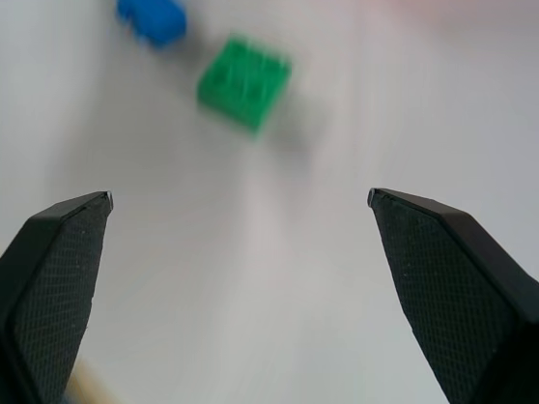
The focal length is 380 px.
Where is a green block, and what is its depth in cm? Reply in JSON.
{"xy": [243, 82], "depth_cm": 16.8}
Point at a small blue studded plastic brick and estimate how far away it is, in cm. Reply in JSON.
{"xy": [156, 13], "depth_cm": 18.3}
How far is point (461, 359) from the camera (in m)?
0.066
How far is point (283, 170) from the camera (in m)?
0.175
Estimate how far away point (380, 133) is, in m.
0.183
